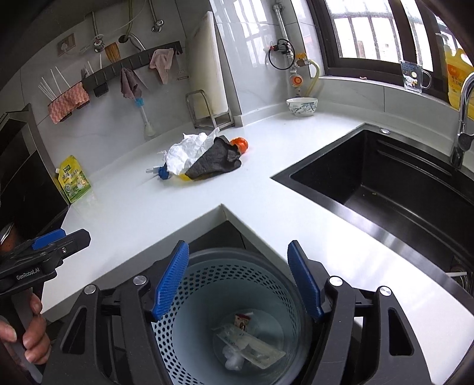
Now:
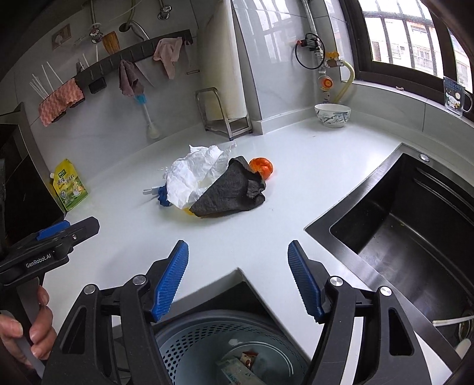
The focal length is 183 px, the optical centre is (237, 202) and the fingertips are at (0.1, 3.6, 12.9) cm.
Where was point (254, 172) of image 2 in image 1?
[233, 145]
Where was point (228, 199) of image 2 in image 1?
[214, 163]
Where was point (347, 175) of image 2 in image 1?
[310, 146]
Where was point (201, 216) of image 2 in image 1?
[194, 179]
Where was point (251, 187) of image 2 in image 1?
[230, 154]
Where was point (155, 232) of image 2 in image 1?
[158, 195]
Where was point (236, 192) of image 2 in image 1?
[220, 159]
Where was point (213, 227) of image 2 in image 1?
[203, 184]
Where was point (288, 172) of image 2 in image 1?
[262, 148]
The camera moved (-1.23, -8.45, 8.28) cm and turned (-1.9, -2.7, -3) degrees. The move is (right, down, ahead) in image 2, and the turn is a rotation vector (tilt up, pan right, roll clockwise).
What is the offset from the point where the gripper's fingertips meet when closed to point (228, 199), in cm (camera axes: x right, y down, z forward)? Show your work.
Same point in image 1: (214, 163)
Lens distortion: small
Corrected for the turn = (214, 163) rotated by (1.9, 2.7, 3) degrees = (225, 156)
Disparity in y = 156 - 199 = -43 px
Pixels from centre = 156 - 202 = -46 px
Depth = (focal length * move down - pixels from centre * move ahead) / disparity = (183 * (-8.45) - (-46) * 8.28) / (-43) = (-1546.35 - (-380.88)) / (-43) = -1165.47 / (-43) = 27.1 cm
Right of the camera: about -1.4 cm
Down from the camera: about -0.3 cm
From the fingertips = (right, down, depth) - fingertips = (-1.4, -0.3, 27.1) - (0.1, 3.6, 12.9) = (-1.5, -3.9, 14.2) cm
Between the fingers? no
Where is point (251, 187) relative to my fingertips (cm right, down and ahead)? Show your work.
Same point in image 1: (230, 154)
Lens distortion: small
Corrected for the turn = (230, 154) rotated by (1.9, 2.7, 3) degrees = (241, 147)
Disparity in y = 147 - 187 = -40 px
Pixels from centre = 147 - 202 = -55 px
Depth = (focal length * move down - pixels from centre * move ahead) / disparity = (183 * (-8.45) - (-55) * 8.28) / (-40) = (-1546.35 - (-455.4)) / (-40) = -1090.95 / (-40) = 27.3 cm
Right of the camera = (x - centre x) * depth / focal length = (251 - 237) * 27.3 / 183 = 2.1 cm
Down from the camera = (y - centre y) * depth / focal length = (187 - 202) * 27.3 / 183 = -2.2 cm
From the fingertips = (right, down, depth) - fingertips = (2.1, -2.2, 27.3) - (0.1, 3.6, 12.9) = (2.0, -5.8, 14.4) cm
Between the fingers? no
